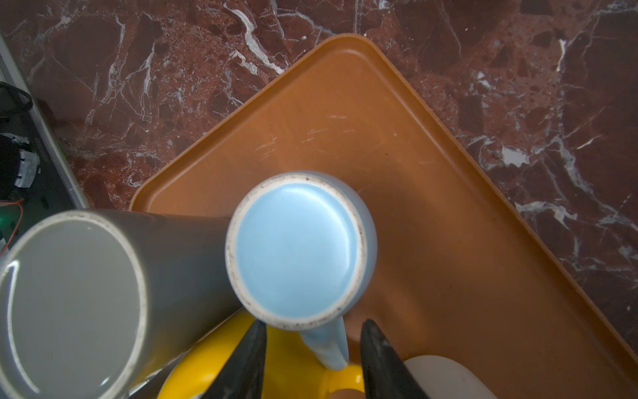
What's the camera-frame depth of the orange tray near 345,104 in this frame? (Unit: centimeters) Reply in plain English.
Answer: It's about 20.2 centimetres away.
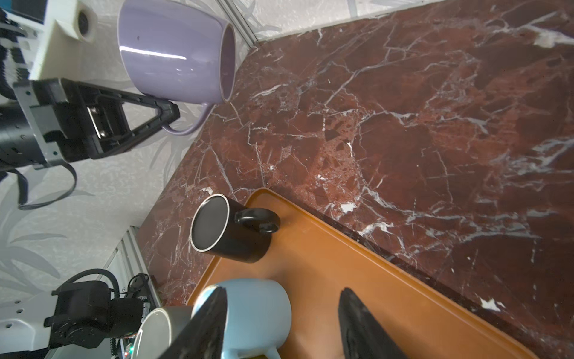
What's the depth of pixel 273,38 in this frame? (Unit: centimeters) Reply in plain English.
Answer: It's about 63.3 centimetres away.
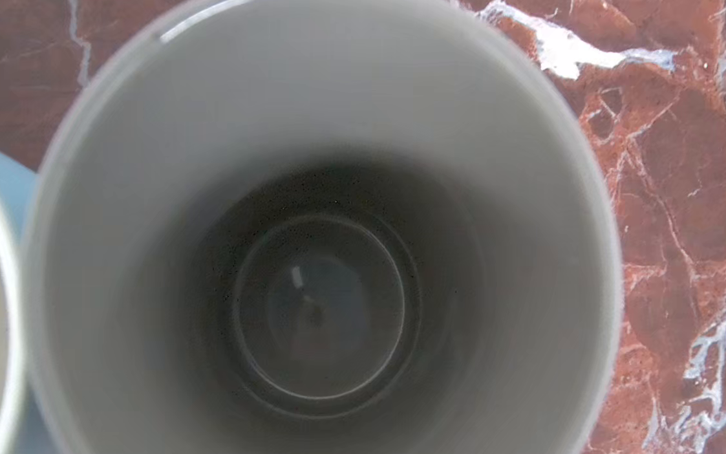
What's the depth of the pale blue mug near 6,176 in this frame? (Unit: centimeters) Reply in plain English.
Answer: It's about 7.1 centimetres away.
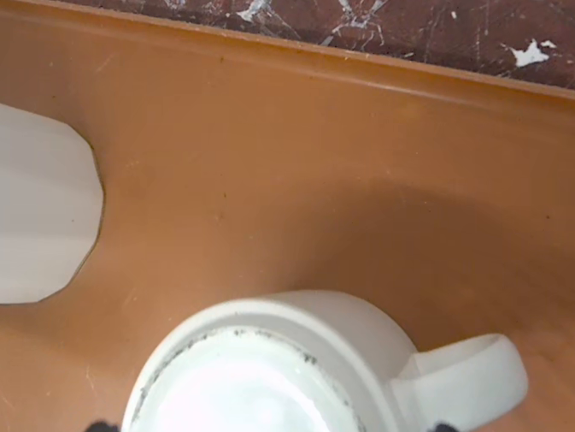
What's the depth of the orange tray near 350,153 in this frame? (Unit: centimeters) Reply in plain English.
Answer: It's about 24.0 centimetres away.
